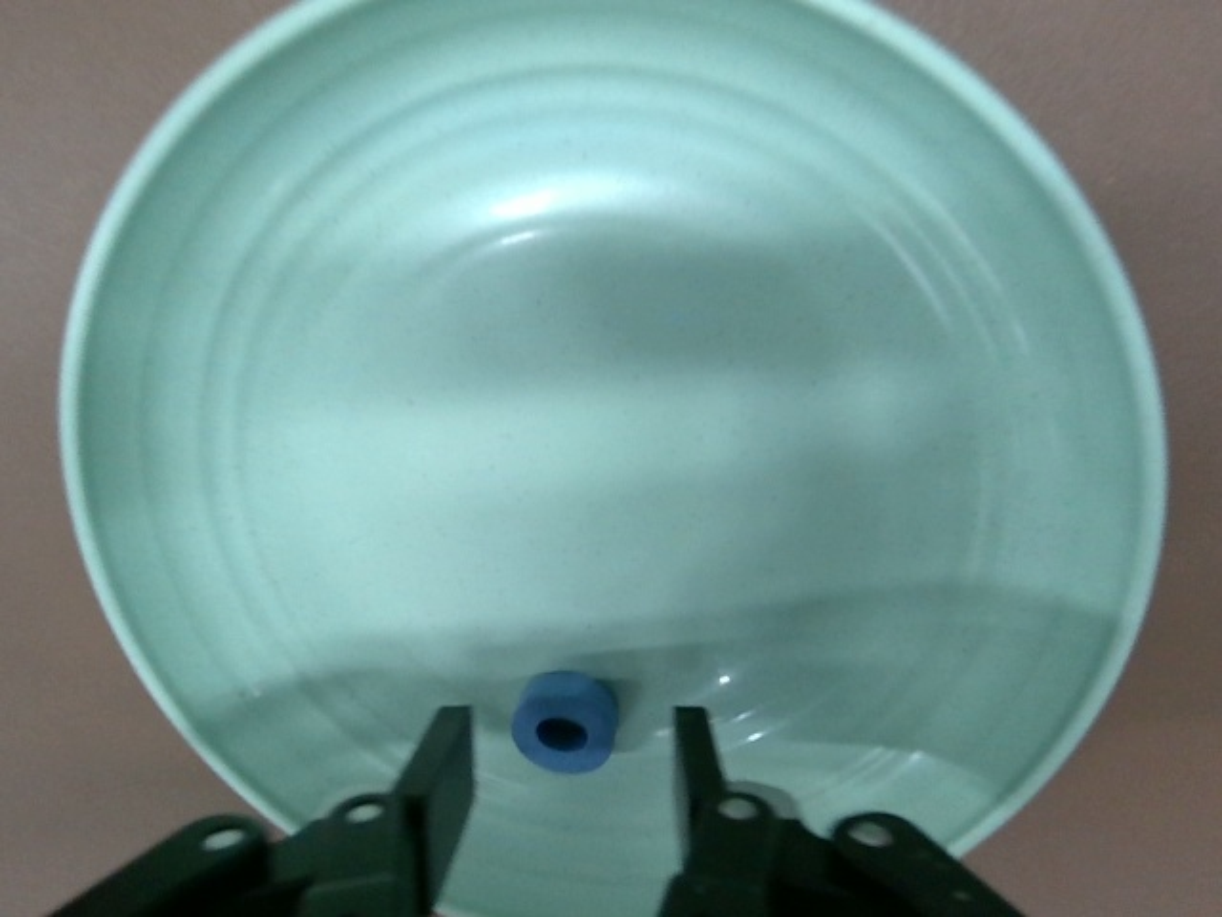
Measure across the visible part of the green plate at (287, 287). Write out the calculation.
Actual size ≈ 19.1 cm
Edge pixels: (63, 458), (1165, 458)
Apparent size = 1165 − 63 = 1102 px
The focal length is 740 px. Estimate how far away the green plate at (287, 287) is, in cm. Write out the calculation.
Distance from the camera = focal length × actual size / apparent size = 740 × 19.1 / 1102 = 12.8 cm
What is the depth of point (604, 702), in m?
0.16
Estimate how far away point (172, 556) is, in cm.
15.1
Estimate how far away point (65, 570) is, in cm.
17.8
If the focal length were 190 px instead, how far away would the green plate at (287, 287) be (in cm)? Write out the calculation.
Distance from the camera = focal length × actual size / apparent size = 190 × 19.1 / 1102 = 3.3 cm
